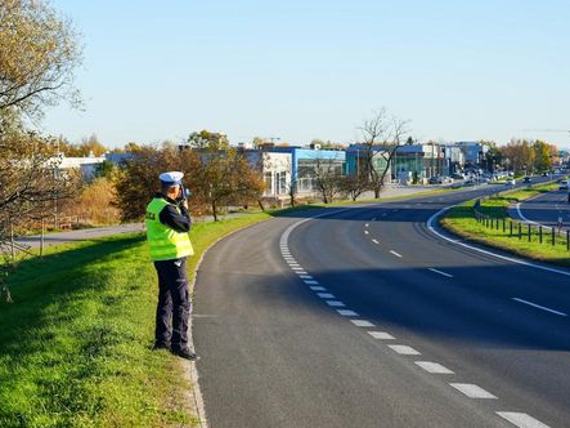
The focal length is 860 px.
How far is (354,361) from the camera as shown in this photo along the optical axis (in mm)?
10560

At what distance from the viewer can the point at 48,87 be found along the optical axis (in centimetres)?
2619

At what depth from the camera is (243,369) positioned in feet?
32.7

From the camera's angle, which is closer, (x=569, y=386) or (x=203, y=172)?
(x=569, y=386)

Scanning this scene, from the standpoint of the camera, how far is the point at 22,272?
112 feet

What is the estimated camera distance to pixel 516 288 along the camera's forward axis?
20289 mm

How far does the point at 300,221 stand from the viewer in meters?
58.6

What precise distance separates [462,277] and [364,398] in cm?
1505

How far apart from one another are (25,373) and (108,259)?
1781 cm

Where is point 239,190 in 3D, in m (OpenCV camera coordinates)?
(-3.32, -1.75, 63.27)

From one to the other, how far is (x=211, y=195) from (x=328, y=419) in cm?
5174

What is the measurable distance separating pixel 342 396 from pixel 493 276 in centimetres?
1559

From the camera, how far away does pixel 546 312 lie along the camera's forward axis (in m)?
15.8

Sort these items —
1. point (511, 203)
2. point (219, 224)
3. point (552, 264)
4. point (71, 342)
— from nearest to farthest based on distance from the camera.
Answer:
point (71, 342)
point (552, 264)
point (219, 224)
point (511, 203)

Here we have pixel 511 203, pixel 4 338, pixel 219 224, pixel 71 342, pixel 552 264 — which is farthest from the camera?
pixel 511 203

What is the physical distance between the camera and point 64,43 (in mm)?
26578

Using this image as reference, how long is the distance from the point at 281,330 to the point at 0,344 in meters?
4.17

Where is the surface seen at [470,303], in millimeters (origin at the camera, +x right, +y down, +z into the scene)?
(3653, 1765, 17306)

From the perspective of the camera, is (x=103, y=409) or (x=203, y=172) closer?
(x=103, y=409)

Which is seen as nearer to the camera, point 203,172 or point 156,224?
point 156,224

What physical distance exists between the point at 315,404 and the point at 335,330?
5.14 metres

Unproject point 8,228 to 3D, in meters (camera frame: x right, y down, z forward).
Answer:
(-4.73, 0.26, 14.47)

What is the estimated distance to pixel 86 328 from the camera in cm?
1140
